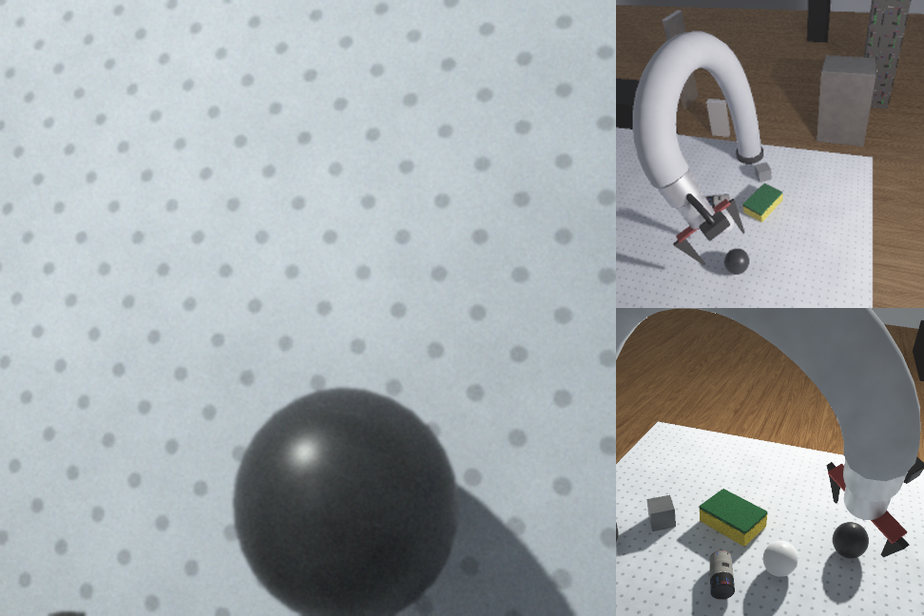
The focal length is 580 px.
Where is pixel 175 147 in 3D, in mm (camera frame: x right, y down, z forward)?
(-49, -60, 220)

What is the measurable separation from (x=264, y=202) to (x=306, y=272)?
3.1 cm

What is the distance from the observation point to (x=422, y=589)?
0.428 ft

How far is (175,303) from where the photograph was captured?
0.206 m

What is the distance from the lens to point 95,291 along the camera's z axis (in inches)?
8.52

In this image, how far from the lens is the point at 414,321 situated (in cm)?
18.2

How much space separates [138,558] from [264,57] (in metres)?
0.181

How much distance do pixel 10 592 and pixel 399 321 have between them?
0.161 m

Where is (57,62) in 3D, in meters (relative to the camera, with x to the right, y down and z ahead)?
(-0.104, -0.101, 0.244)

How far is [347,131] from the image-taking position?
0.660 ft

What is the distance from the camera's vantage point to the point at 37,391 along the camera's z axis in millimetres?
215

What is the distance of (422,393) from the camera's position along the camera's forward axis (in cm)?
17.6

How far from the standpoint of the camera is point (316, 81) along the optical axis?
0.684 ft

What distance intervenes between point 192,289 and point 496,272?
0.103 metres

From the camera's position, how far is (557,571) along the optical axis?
15.7 cm

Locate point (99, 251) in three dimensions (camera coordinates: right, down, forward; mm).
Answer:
(-78, -21, 220)
